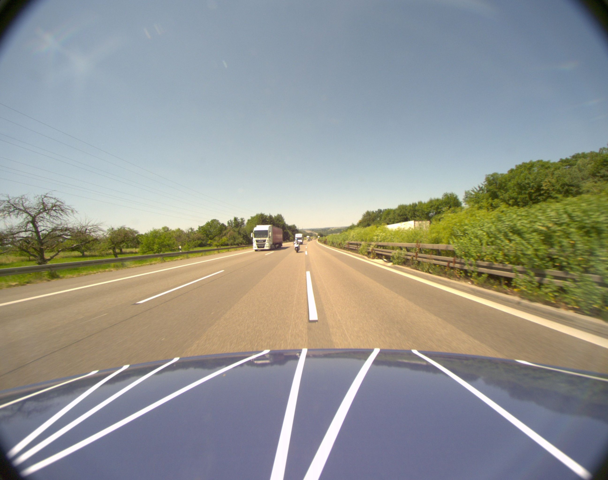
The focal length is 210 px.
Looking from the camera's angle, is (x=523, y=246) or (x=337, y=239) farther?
(x=337, y=239)

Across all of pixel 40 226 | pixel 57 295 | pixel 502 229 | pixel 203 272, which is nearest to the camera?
pixel 502 229

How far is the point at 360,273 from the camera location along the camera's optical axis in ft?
33.7

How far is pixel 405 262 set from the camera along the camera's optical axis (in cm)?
1063

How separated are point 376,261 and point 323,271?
16.9ft

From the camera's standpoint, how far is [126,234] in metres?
33.1

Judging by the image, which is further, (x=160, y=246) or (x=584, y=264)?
(x=160, y=246)

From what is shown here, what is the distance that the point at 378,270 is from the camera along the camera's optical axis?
35.4ft

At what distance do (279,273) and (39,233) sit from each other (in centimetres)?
3176

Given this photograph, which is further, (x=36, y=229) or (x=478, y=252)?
(x=36, y=229)

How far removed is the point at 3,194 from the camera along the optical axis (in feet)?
74.7

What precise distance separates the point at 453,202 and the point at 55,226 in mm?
66560

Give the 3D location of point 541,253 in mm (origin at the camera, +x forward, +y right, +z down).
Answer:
(4318, 4772, 217)

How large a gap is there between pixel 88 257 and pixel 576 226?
219ft

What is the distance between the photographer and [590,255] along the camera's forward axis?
11.9 feet

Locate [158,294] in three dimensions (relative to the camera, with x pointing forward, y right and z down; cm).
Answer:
(715, -490, 173)

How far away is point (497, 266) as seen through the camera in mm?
5506

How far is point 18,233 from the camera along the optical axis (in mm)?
22363

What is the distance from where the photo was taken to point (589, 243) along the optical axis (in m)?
3.83

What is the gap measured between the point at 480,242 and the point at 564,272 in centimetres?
191

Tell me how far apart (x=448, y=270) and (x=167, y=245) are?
4989 centimetres

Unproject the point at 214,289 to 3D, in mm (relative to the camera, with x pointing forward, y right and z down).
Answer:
(7465, -3154, 1648)

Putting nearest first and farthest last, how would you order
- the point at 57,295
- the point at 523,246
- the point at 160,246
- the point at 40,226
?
the point at 523,246
the point at 57,295
the point at 40,226
the point at 160,246
